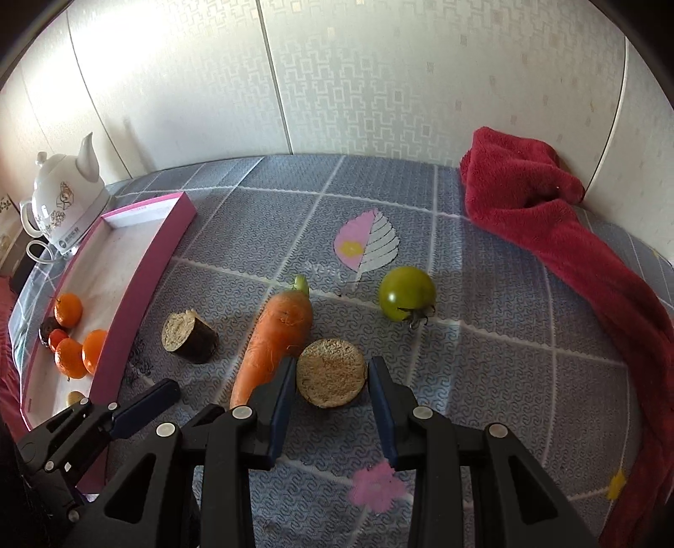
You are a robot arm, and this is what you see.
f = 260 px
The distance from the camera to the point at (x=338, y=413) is five inches.
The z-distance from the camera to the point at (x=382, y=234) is eight inches.
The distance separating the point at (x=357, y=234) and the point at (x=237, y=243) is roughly four inches.
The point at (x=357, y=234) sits eight inches from the camera.
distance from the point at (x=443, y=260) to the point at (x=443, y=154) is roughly six inches
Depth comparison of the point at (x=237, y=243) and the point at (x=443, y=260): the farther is the point at (x=237, y=243).
